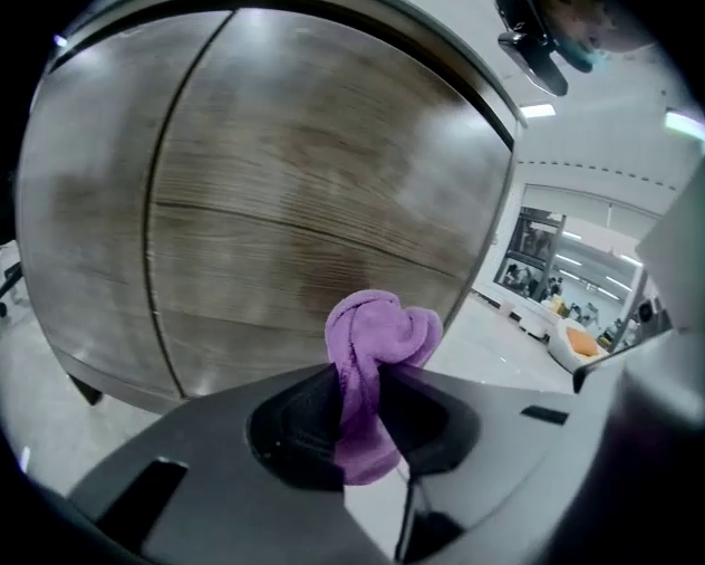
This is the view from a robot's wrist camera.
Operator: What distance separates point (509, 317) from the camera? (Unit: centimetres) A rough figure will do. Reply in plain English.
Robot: Along the camera's viewing axis, point (509, 317) is 207 centimetres out.
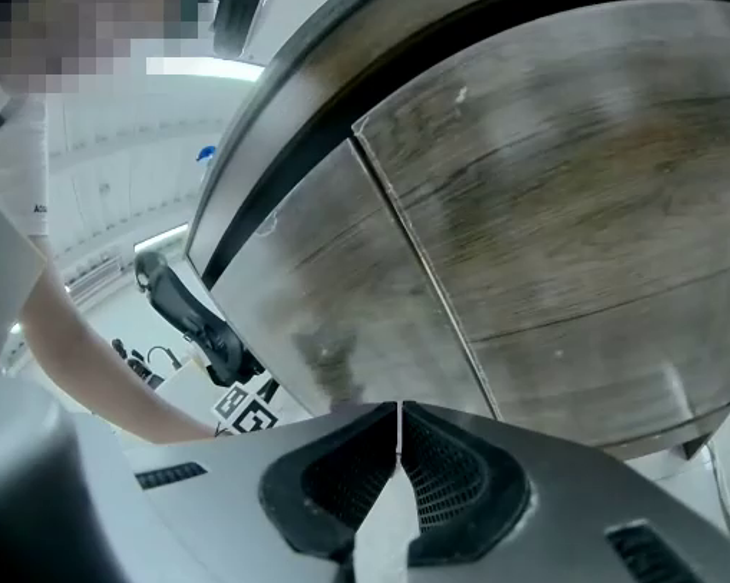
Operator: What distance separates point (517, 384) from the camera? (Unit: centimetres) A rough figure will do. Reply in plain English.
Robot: Along the camera's viewing axis, point (517, 384) is 17 centimetres out.
